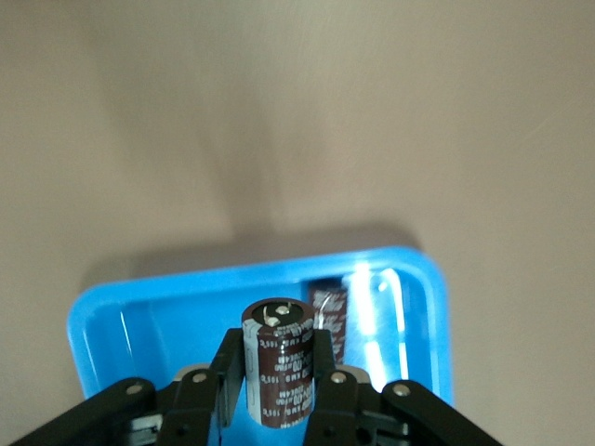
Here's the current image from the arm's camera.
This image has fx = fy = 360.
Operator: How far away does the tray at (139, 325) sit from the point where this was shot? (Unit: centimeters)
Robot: about 27.4 centimeters
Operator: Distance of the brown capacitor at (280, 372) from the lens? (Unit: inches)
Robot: about 5.6 inches
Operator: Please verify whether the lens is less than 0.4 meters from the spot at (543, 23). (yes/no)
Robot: yes
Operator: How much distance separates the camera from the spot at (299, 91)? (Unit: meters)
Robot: about 0.243 meters
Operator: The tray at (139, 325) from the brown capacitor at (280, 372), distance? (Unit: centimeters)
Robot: about 17.6 centimeters
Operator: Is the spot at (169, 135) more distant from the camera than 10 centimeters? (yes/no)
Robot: yes
